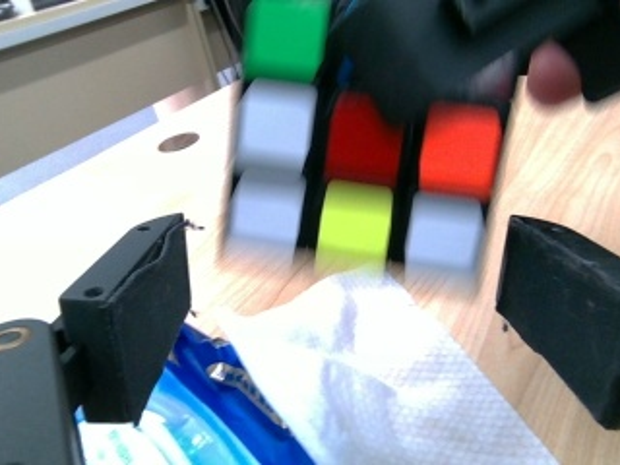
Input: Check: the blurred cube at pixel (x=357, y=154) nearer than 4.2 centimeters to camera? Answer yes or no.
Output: no
